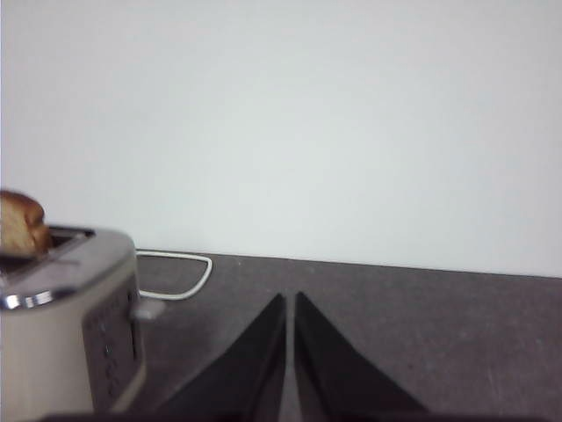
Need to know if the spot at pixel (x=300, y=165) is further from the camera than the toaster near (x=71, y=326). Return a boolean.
True
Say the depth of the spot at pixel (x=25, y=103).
Roughly 72.4cm from the viewpoint.
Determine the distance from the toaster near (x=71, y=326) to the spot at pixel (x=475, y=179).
Around 63.7cm, point to point.
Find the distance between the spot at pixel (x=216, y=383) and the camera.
Roughly 7.4cm from the viewpoint.
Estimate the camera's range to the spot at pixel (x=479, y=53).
Maybe 62.0cm.
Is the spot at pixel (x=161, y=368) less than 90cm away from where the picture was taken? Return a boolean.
True
